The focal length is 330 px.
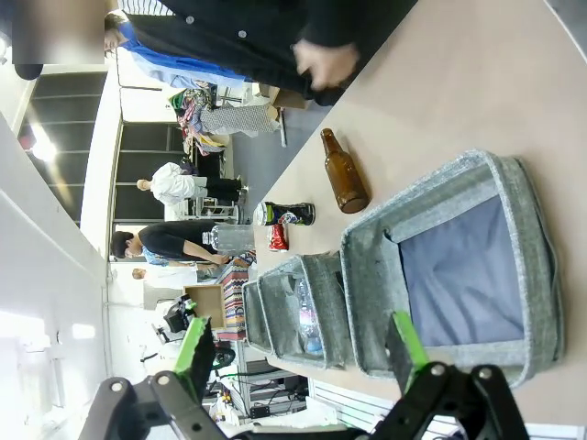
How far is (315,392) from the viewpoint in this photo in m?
1.073

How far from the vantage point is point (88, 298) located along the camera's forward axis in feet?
14.124

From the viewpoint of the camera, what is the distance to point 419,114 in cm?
44.2

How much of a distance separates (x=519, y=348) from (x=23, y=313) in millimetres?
3331

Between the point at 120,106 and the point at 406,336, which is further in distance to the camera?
the point at 120,106

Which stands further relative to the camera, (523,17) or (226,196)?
(226,196)

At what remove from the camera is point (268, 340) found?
3.532 feet

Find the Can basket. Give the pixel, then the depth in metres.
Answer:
(365, 276), 0.495 metres

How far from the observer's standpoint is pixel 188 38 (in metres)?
0.580

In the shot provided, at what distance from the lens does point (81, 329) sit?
377.9 centimetres

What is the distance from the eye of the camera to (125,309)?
545.3 cm

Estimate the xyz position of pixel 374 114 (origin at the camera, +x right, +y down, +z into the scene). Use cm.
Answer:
(14.2, -19.8, 54.8)

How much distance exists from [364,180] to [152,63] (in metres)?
1.309

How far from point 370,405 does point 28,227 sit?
3.229 meters

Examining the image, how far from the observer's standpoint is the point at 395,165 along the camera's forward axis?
501mm

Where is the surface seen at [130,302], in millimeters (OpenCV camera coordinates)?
(-3066, 1417, 5563)

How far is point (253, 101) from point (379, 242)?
302.8 centimetres

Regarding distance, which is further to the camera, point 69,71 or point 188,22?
point 69,71
